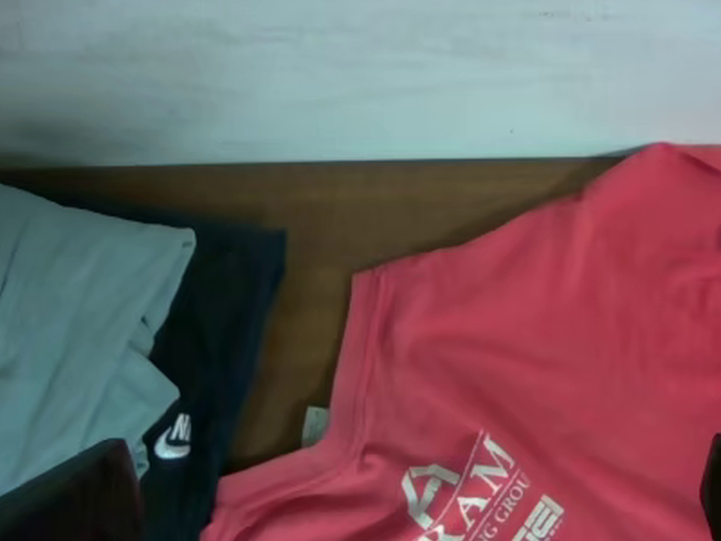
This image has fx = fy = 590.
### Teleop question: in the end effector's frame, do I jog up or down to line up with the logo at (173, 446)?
Down.

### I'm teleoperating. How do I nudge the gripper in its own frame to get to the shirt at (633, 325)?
Right 0.143 metres, down 0.143 metres, forward 0.268 metres.

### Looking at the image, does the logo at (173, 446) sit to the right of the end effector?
No.

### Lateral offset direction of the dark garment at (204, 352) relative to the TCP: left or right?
Left.

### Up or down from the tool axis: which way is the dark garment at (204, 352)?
Down.

